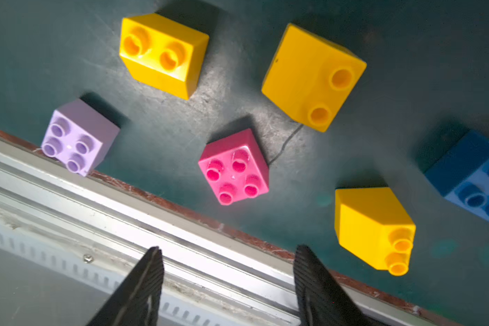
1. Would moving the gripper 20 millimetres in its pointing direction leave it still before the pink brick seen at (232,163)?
yep
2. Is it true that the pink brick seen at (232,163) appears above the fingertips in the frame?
yep
